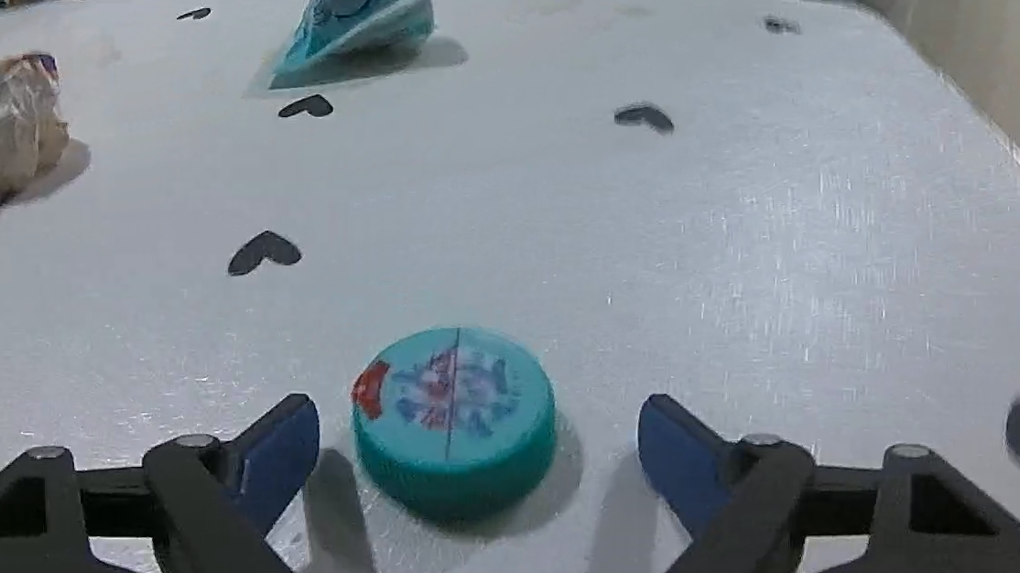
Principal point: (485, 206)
Taking the camera as the origin, where is the crumpled wrapper? Express it as x, y, z in mm along x right, y down, z forward.

[-214, -57, 258]

How is the teal pouch positioned relative to the camera? Give its x, y, z in mm, where the axes are x right, y down, z forward.

[-63, -120, 342]

Where is the round teal lid located with respect to the camera? Answer as x, y, z in mm, with axes x right, y down, z forward.

[-6, 38, 150]

